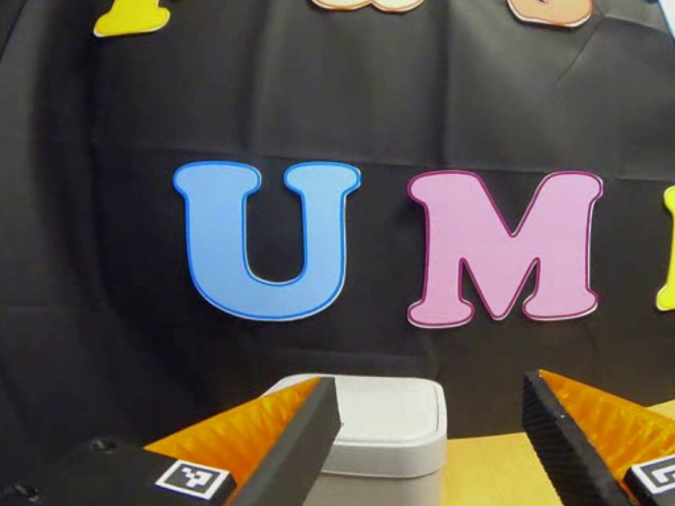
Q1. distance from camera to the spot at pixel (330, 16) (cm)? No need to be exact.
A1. 66 cm

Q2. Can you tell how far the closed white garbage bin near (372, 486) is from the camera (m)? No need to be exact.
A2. 0.35 m

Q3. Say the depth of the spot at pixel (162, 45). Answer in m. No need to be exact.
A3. 0.69 m

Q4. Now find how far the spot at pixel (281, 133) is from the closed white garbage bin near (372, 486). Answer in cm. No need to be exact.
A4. 61 cm

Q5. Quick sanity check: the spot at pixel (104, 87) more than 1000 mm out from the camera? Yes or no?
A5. no

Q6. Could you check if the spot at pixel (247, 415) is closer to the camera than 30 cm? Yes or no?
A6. yes

